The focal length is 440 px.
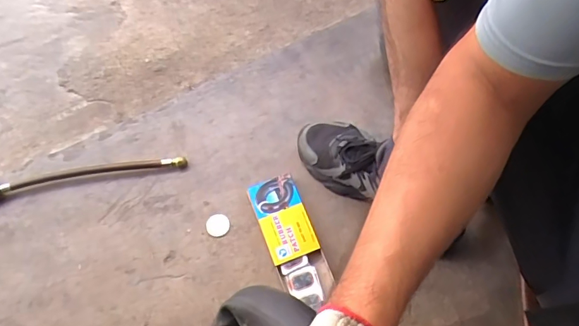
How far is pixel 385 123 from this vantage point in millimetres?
779

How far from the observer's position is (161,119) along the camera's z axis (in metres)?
0.796

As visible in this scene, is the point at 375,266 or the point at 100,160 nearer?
the point at 375,266

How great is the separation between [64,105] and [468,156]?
2.614ft

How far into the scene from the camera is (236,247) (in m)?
0.686

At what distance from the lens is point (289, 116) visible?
789 millimetres

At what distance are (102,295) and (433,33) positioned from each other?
1.911 feet

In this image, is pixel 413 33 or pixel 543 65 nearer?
pixel 543 65

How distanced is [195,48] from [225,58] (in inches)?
3.15

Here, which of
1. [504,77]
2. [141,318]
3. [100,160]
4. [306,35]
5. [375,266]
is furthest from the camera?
[306,35]

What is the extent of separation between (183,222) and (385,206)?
0.465 metres

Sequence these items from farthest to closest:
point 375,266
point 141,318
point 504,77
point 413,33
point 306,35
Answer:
1. point 306,35
2. point 141,318
3. point 413,33
4. point 504,77
5. point 375,266

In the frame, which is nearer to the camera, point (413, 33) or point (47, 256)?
point (413, 33)

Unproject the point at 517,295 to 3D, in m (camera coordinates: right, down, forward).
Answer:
(0.333, 0.194, 0.639)

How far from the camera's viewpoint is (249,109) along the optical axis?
79.9 centimetres

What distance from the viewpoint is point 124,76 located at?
891 mm

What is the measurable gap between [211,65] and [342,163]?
38.6 cm

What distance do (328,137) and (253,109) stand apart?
16.8 centimetres

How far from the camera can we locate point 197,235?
2.274 feet

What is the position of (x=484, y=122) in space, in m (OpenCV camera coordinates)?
(0.150, -0.031, 0.335)

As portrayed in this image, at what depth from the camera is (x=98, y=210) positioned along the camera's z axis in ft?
2.358

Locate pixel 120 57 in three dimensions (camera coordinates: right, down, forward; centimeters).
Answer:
(-35.6, -22.3, 92.0)

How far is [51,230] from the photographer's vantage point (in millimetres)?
714
